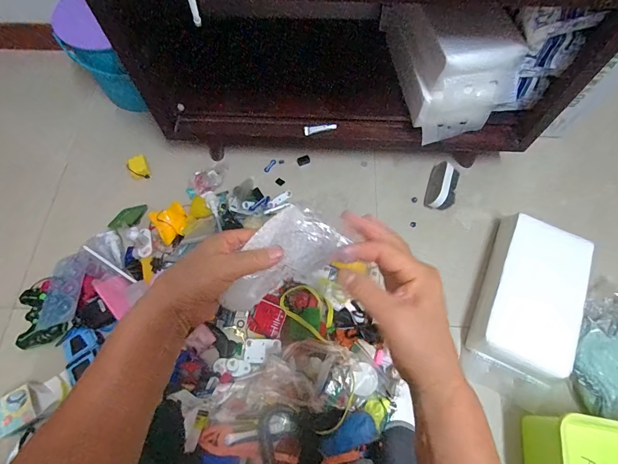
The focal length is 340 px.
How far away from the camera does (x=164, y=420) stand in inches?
23.50

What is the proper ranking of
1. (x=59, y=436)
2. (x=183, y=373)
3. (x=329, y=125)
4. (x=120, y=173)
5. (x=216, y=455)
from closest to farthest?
(x=59, y=436) < (x=216, y=455) < (x=183, y=373) < (x=329, y=125) < (x=120, y=173)

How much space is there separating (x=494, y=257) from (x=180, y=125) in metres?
0.806

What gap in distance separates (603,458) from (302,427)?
22.52 inches

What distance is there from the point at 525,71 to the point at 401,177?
0.334m

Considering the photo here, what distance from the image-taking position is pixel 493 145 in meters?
0.834

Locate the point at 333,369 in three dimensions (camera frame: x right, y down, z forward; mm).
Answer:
(48, 265, 664)

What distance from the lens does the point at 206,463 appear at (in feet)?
1.965

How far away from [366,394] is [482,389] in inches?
9.80

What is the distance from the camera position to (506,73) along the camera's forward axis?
0.671 m

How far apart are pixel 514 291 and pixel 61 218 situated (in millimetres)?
1157

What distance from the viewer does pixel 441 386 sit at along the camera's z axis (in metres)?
0.250

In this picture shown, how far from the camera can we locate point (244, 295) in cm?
34.9

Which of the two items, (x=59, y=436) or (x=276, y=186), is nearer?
(x=59, y=436)

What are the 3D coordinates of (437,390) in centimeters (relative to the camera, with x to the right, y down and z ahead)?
(9.3, 11.5, 25.0)

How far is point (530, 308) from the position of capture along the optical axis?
679mm

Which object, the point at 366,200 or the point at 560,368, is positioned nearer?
the point at 560,368

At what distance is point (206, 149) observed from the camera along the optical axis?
35.88 inches

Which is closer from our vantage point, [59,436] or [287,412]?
[59,436]

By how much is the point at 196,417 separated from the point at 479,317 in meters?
0.586

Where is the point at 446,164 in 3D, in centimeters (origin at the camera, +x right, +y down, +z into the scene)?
(33.1, -16.2, 83.3)

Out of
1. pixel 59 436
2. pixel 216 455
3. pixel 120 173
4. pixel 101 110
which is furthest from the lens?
pixel 120 173

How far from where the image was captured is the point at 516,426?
681mm
